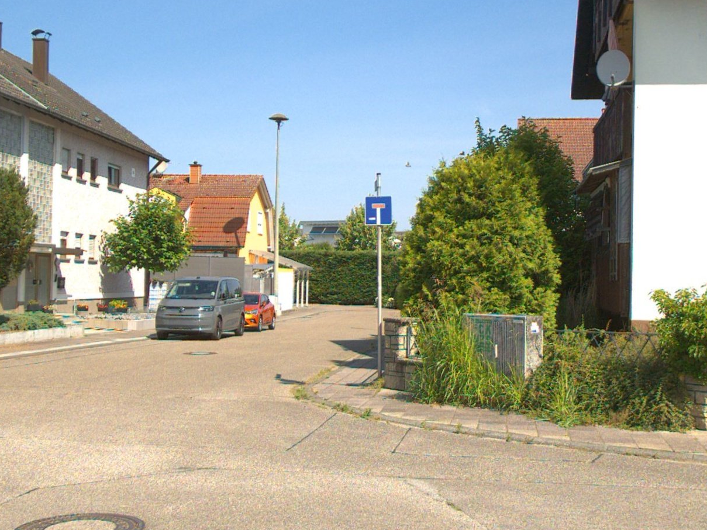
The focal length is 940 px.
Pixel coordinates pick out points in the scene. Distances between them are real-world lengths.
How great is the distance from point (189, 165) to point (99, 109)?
19424 mm

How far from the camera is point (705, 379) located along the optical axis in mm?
9842

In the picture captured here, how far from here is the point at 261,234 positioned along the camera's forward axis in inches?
2575

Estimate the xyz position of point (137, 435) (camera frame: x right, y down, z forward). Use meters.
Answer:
(-2.21, 1.65, 9.62)

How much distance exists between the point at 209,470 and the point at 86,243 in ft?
94.6

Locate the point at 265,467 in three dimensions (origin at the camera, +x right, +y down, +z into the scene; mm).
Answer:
(-754, 1647, 8043)

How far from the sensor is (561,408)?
1073cm

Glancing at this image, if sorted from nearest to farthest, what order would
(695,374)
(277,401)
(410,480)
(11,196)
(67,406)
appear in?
(410,480), (695,374), (67,406), (277,401), (11,196)

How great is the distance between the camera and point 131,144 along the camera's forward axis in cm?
3775

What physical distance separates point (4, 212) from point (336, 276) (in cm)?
5526

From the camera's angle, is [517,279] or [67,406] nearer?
[67,406]

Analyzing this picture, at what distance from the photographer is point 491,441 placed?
369 inches

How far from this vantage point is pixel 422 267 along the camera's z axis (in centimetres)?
1773

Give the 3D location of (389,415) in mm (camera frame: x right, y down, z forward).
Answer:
(422, 1714, 11264)

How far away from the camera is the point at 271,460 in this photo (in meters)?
8.28

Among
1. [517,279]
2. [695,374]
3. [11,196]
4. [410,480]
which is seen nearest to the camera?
[410,480]

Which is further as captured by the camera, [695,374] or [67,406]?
[67,406]

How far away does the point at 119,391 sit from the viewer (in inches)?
532

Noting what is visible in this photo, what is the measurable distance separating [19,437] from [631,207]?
461 inches

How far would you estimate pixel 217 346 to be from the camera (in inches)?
997

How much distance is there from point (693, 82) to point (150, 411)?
11.0 metres

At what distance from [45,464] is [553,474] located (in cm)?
426

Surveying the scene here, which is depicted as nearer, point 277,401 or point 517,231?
point 277,401
